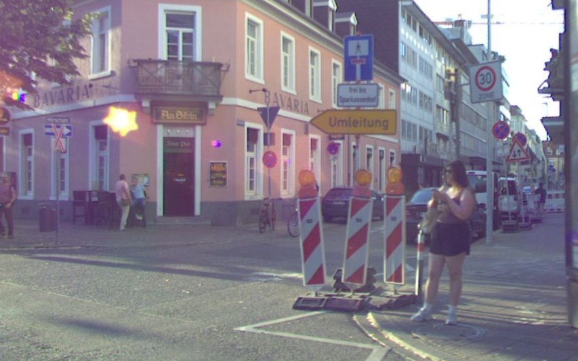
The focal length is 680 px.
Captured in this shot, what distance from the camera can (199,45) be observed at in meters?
23.9

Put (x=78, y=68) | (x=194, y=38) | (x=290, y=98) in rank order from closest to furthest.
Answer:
(x=194, y=38) < (x=78, y=68) < (x=290, y=98)

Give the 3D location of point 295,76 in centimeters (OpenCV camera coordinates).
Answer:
(32, -435, 2895)

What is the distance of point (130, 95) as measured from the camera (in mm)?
23533

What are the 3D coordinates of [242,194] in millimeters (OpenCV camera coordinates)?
(-1624, 478, 24474)

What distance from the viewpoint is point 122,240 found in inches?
807

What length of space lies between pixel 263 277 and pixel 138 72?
13648 mm

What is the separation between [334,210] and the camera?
2633 centimetres

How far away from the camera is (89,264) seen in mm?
13941

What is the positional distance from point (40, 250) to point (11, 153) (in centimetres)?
1351

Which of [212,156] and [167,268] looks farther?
[212,156]

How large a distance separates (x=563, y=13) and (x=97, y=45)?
21.1 m

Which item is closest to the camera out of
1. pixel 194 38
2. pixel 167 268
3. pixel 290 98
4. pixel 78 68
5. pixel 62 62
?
pixel 167 268

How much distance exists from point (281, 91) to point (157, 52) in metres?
5.78

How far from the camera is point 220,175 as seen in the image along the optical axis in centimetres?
2391

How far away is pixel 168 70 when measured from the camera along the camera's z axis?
75.3 ft

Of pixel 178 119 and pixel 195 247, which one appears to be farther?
pixel 178 119

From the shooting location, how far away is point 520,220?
25035 mm

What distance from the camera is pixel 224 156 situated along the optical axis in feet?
78.6

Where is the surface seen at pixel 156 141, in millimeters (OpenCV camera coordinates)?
(-4433, -1278, 23613)

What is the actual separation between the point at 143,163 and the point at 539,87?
50.5ft

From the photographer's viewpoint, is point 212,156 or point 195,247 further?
point 212,156

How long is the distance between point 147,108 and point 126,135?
1225 millimetres
